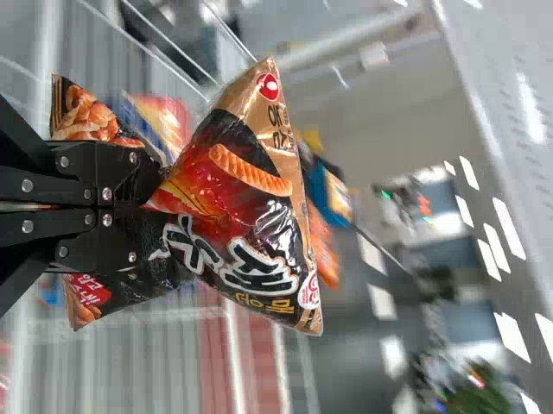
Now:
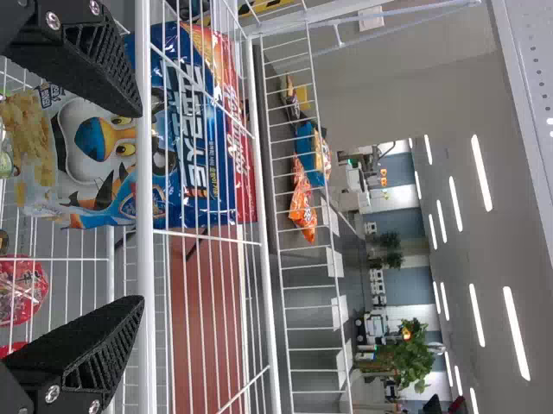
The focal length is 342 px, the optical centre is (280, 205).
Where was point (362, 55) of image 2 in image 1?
[369, 91]
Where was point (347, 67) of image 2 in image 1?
[356, 105]
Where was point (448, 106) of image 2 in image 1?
[471, 129]
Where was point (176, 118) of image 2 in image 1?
moved
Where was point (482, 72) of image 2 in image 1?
hidden
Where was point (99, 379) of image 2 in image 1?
on the gripper
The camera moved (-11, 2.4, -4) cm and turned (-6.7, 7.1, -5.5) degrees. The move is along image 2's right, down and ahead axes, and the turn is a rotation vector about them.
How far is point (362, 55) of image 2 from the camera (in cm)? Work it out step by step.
Match in image 1: (369, 91)
Lens distortion: small
Without the rotation = (369, 91) rotated by (6.7, -7.1, 5.5) degrees = (340, 56)
Parallax in x = 340 - 362 = -22 px
Pixels from centre = 340 - 280 = 60 px
Depth = (focal length * move right - pixels from centre * move ahead) / parallax = (342 * (-11) - 60 * (-4)) / (-22) = (-3762 - (-240)) / (-22) = -3522 / (-22) = 160.1 cm
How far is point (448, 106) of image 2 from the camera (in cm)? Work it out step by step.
Match in image 1: (471, 129)
Lens distortion: small
Without the rotation = (471, 129) rotated by (6.7, -7.1, 5.5) degrees = (431, 108)
Parallax in x = 431 - 448 = -17 px
Pixels from centre = 431 - 280 = 151 px
Depth = (focal length * move right - pixels from centre * move ahead) / parallax = (342 * (-11) - 151 * (-4)) / (-17) = (-3762 - (-604)) / (-17) = -3158 / (-17) = 185.8 cm
